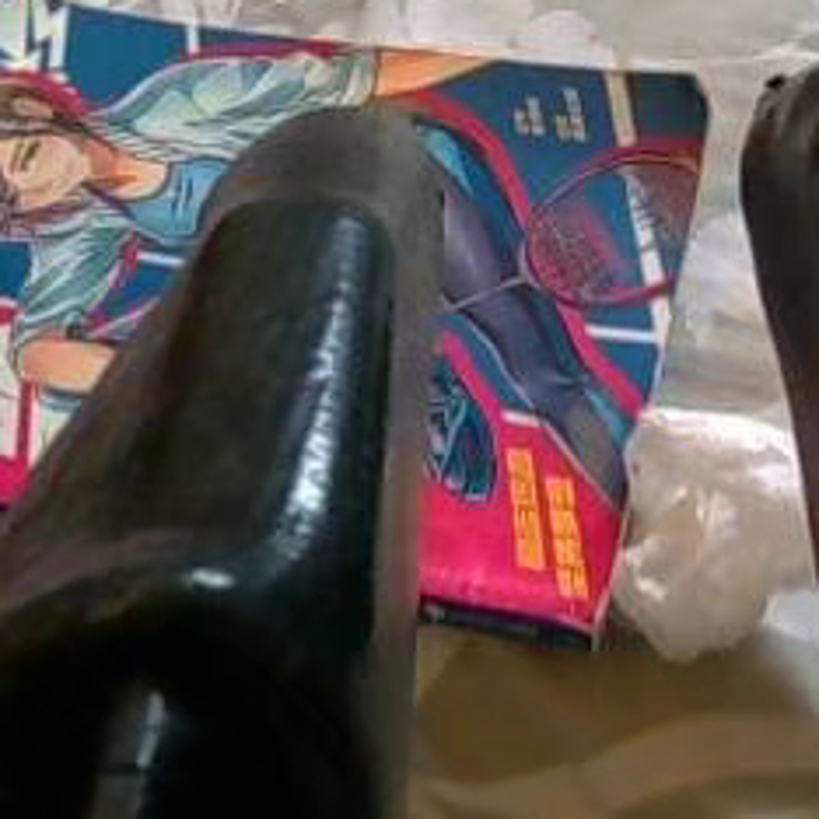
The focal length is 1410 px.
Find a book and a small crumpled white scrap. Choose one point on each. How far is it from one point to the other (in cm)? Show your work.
Book: pixel (134, 173), depth ~ 34.9 cm
Small crumpled white scrap: pixel (708, 533), depth ~ 30.1 cm
Difference in the image plane ~ 16.1 cm
Depth difference = 34.9 - 30.1 = 4.8 cm
Straight-line distance = sqrt(difference in the image plane**2 + depth difference**2) = sqrt(16.1**2 + 4.8**2) = 16.8 cm
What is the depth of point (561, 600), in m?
0.289
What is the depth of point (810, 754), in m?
0.294
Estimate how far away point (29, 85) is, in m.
0.363
